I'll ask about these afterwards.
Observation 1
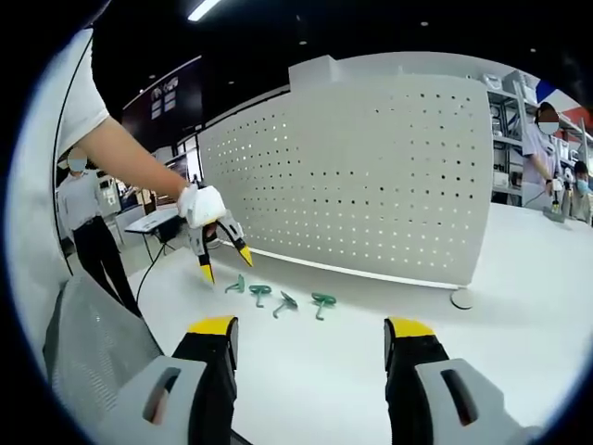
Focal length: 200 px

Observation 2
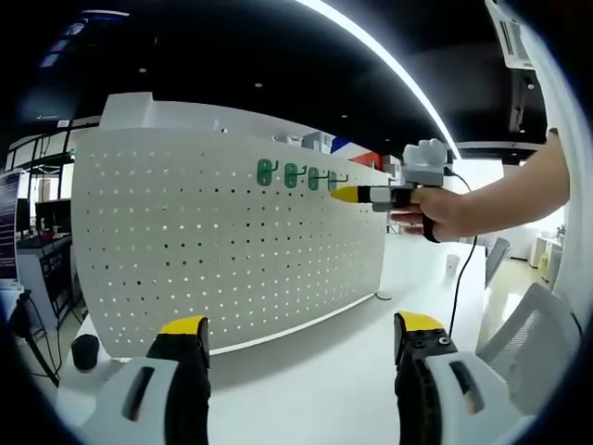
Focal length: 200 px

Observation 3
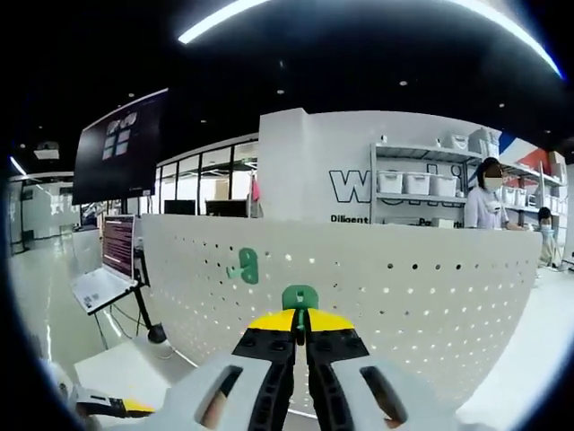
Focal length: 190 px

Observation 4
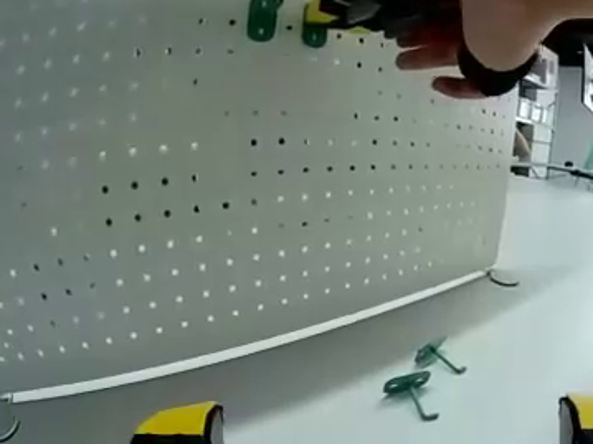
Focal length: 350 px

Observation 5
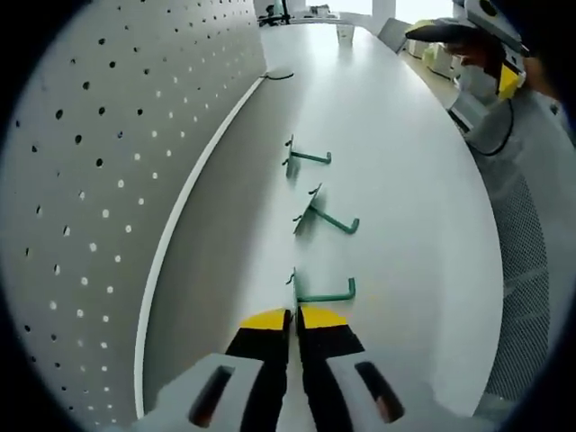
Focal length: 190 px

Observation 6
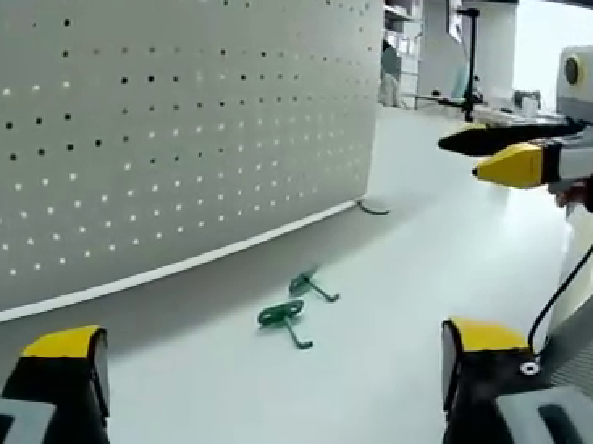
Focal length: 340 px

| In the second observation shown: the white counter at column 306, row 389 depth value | 0.217 m |
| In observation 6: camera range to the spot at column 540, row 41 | 3.499 m |
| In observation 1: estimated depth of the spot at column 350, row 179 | 0.326 m |
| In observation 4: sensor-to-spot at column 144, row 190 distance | 0.267 m |
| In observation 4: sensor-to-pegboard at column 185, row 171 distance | 0.277 m |
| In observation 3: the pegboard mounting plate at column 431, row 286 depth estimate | 0.148 m |
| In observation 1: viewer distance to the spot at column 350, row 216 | 0.352 m |
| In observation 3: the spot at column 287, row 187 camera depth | 2.683 m |
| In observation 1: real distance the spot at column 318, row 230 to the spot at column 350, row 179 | 0.128 m |
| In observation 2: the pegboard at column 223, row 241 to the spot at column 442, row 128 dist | 3.892 m |
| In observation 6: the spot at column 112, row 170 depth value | 0.269 m |
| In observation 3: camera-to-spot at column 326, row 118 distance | 2.576 m |
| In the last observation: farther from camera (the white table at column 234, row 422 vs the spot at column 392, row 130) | The spot at column 392, row 130 |
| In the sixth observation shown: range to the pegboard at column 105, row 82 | 0.233 m |
